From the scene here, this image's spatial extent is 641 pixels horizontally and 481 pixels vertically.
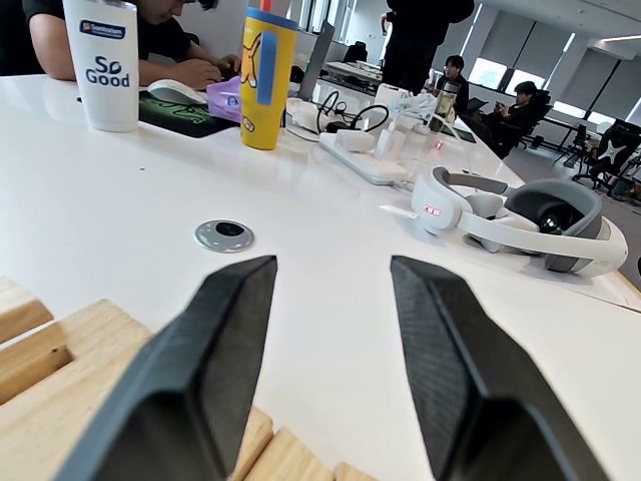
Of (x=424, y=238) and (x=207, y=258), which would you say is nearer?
(x=207, y=258)

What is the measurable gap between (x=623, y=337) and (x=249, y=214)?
0.45 meters

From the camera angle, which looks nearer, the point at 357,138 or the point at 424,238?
the point at 424,238

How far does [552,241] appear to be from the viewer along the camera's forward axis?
1.228 feet

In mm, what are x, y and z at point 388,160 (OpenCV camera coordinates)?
(127, -192, 621)

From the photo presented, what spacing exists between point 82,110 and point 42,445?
0.58 meters

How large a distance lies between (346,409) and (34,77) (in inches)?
33.18

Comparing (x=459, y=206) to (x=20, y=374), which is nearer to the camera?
(x=20, y=374)

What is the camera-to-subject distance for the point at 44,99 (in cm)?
50.4

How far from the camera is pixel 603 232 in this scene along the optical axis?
15.72 inches

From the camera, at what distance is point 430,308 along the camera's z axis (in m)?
0.07

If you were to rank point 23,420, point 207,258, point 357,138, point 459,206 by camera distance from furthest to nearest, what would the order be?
1. point 357,138
2. point 459,206
3. point 207,258
4. point 23,420

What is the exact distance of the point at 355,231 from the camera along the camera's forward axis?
395 mm

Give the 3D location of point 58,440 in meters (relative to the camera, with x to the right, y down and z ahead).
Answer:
(-0.113, 0.078, 0.126)

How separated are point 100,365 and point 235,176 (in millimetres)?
336

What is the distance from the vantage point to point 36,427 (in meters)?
0.13

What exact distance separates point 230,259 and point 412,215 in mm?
312

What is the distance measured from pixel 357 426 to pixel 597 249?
39.3 cm

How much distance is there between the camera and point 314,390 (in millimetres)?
201

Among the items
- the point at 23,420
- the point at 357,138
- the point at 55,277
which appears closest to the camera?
the point at 23,420

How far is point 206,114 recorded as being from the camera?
671mm

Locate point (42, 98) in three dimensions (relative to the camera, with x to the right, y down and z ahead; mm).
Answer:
(-479, -264, 506)

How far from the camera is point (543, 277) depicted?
41.5cm
